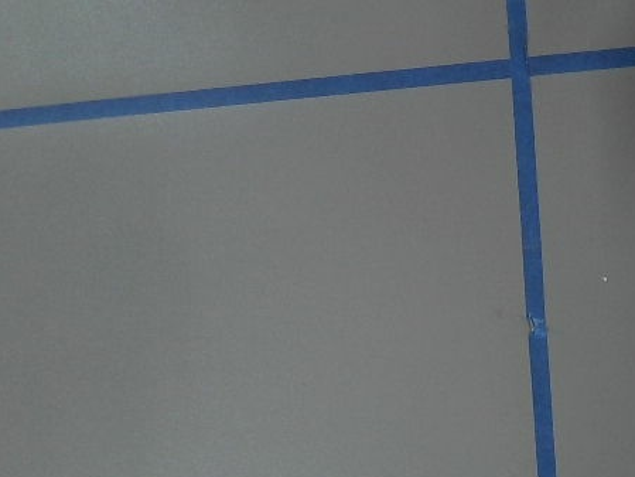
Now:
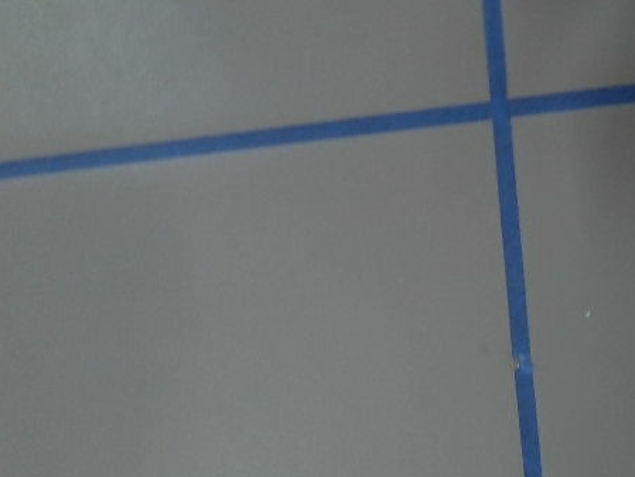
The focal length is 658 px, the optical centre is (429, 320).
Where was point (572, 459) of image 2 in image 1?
[583, 425]
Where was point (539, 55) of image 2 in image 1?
[562, 12]
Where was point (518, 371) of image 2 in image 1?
[532, 335]
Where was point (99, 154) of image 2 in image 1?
[105, 105]
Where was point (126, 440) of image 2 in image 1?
[130, 400]
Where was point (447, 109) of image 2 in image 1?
[466, 66]
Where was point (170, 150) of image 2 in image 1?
[179, 102]
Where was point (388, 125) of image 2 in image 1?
[404, 81]
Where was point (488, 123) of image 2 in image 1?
[507, 81]
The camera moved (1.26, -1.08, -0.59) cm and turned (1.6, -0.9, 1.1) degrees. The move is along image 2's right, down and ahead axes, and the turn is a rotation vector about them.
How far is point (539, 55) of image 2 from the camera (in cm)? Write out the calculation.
Match in image 1: (562, 12)
Lens distortion: small
Corrected for the turn = (562, 12) rotated by (-1.6, 0.9, -1.1) degrees = (565, 31)
Parallax in x = 565 - 539 = 26 px
Pixels from centre = 565 - 429 = 136 px
Depth = (focal length × move right - pixels from centre × move ahead) / parallax = (658 × 1.26 - 136 × (-0.59)) / 26 = (829.08 - (-80.24)) / 26 = 909.32 / 26 = 35.0 cm
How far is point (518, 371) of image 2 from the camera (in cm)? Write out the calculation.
Match in image 1: (532, 335)
Lens distortion: small
Corrected for the turn = (532, 335) rotated by (-1.6, 0.9, -1.1) degrees = (543, 351)
Parallax in x = 543 - 518 = 25 px
Pixels from centre = 543 - 429 = 114 px
Depth = (focal length × move right - pixels from centre × move ahead) / parallax = (658 × 1.26 - 114 × (-0.59)) / 25 = (829.08 - (-67.26)) / 25 = 896.34 / 25 = 35.9 cm
